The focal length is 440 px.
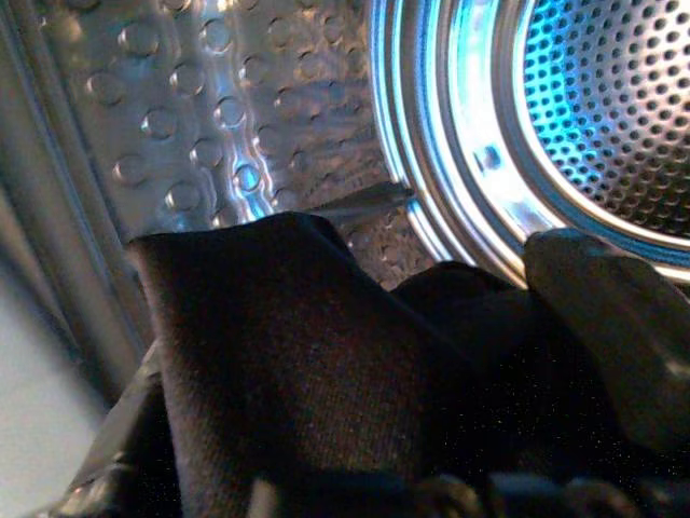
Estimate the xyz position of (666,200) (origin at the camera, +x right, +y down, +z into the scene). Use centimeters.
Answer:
(29.4, -4.9, 39.6)

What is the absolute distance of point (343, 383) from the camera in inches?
2.54

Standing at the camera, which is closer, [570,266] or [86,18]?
[570,266]

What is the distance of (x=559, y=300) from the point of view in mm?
82

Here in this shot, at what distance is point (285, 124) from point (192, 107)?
0.102 m

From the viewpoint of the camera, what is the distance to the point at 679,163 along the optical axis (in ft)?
1.267

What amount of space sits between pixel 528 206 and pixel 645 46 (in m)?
0.169

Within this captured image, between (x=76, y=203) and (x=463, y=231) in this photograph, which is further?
(x=463, y=231)

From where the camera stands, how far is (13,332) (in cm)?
20.2

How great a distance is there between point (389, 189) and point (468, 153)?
9.4 centimetres

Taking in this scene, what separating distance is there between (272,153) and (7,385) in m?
0.276

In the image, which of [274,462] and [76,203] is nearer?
[274,462]

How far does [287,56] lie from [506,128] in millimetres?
238

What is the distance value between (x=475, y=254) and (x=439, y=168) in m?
0.101

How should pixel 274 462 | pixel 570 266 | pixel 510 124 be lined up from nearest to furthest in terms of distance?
pixel 274 462 → pixel 570 266 → pixel 510 124

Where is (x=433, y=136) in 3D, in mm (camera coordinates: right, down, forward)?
(95, -126, 468)

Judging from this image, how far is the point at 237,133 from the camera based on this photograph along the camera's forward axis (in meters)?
0.373

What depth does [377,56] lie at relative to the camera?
17.35 inches

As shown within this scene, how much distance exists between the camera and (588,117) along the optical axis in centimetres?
42.2

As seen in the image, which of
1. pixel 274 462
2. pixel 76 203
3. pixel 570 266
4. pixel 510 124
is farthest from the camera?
pixel 510 124

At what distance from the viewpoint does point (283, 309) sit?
2.79 inches

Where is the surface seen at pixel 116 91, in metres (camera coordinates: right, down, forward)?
(-0.151, -0.108, 0.287)

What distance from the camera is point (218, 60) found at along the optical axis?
34.6cm
